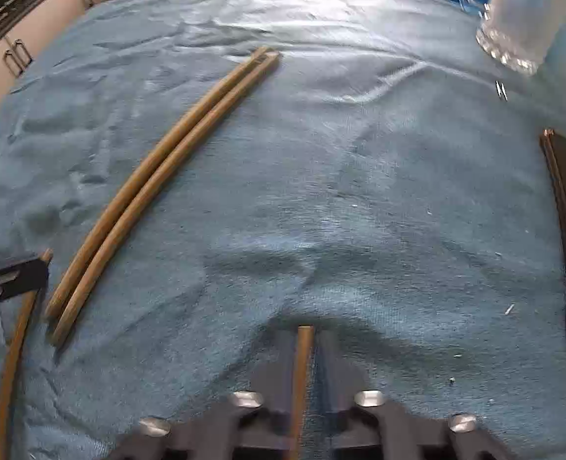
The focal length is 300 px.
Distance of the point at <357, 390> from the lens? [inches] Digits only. 3.1
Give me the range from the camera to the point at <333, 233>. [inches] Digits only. 5.7
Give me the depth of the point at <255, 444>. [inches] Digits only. 2.4
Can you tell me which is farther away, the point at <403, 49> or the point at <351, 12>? point at <351, 12>
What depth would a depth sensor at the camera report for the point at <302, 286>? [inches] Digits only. 5.3
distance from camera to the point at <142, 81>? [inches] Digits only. 8.3
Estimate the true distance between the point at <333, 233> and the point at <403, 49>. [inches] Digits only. 7.3
